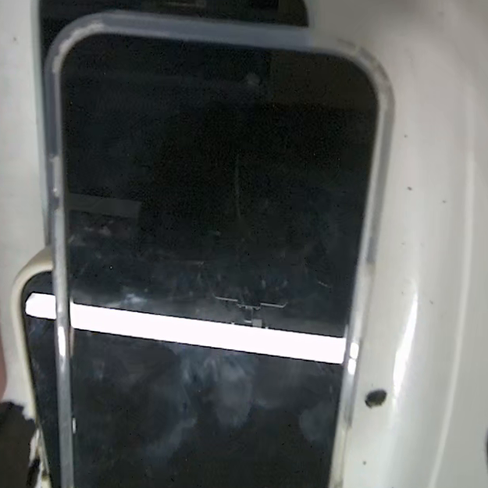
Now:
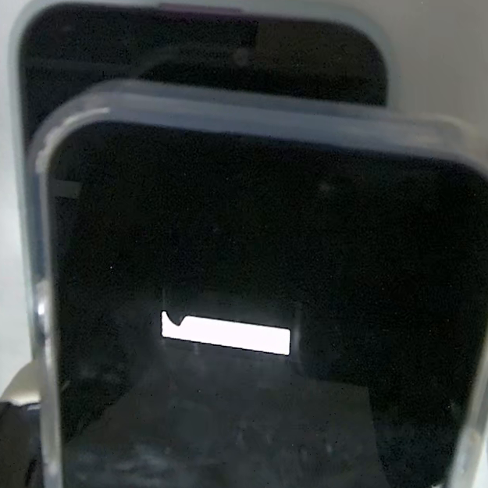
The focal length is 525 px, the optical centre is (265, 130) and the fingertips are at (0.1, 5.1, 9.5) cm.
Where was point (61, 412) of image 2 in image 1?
[67, 261]
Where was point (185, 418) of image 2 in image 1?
[158, 263]
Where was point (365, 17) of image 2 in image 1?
out of view
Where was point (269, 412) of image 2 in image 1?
[219, 255]
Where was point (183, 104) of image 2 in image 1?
[156, 20]
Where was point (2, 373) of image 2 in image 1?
[20, 264]
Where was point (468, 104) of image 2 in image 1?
[360, 35]
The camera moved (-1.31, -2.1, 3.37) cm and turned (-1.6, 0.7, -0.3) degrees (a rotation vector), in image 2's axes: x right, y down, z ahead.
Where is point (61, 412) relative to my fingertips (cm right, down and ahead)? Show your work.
In image 1: (67, 261)
Lens distortion: small
Corrected for the turn = (67, 261) rotated by (1.6, -0.7, 0.3) degrees = (60, 245)
Shift in y = 245 - 412 = -167 px
Pixels from centre = 245 - 130 = 115 px
Depth = (focal length · move down - pixels from centre · move ahead) / shift = (525 · (-2.1) - 115 · 3.37) / (-167) = (-1102.5 - 387.55) / (-167) = -1490.05 / (-167) = 8.9 cm
Right of the camera ≈ -3.5 cm
Down from the camera ≈ 4.5 cm
From the fingertips = (right, down, depth) - fingertips = (-3.5, 4.5, 8.9) - (0.1, 5.1, 9.5) = (-3.6, -0.6, -0.6) cm
Between the fingers? maybe
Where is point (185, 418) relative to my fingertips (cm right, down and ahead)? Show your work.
In image 1: (158, 263)
Lens distortion: small
Corrected for the turn = (158, 263) rotated by (1.6, -0.7, 0.3) degrees = (151, 247)
Shift in y = 247 - 418 = -171 px
Pixels from centre = 247 - 130 = 117 px
Depth = (focal length · move down - pixels from centre · move ahead) / shift = (525 · (-2.1) - 117 · 3.37) / (-171) = (-1102.5 - 394.29) / (-171) = -1496.79 / (-171) = 8.8 cm
Right of the camera ≈ -1.3 cm
Down from the camera ≈ 4.5 cm
From the fingertips = (right, down, depth) - fingertips = (-1.3, 4.5, 8.8) - (0.1, 5.1, 9.5) = (-1.4, -0.6, -0.7) cm
Between the fingers? yes
